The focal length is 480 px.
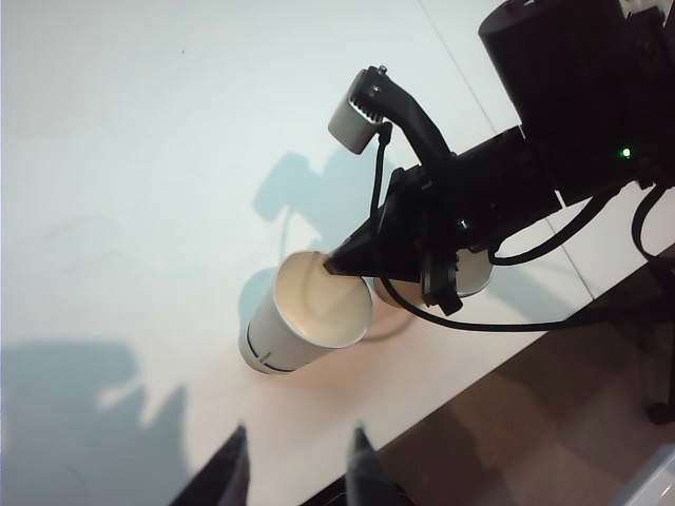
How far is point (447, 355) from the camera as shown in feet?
1.487

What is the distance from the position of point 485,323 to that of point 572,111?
29.1cm

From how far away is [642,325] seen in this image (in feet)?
5.158

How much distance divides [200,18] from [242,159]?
6.05 inches

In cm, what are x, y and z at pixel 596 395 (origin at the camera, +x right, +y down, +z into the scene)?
(73.3, 41.6, 141.2)

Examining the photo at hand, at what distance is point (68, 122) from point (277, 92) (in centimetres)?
18.7

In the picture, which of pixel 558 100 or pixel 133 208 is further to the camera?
pixel 133 208

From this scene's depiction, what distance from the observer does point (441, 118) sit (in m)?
0.547

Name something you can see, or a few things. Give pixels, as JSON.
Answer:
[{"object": "held cup", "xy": [301, 322]}]

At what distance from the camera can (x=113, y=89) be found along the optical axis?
16.26 inches

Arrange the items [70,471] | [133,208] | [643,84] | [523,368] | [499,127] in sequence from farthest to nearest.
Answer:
[523,368] > [499,127] > [133,208] > [70,471] > [643,84]

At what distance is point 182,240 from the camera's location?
395 mm

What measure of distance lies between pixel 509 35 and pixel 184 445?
1.088ft

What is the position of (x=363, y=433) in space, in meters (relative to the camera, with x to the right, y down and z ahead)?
(0.014, 0.148, 0.395)

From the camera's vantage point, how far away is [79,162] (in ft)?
1.259

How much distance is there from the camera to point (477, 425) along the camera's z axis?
4.093 feet

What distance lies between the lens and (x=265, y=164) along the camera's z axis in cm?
44.5

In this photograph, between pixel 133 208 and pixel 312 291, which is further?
pixel 133 208
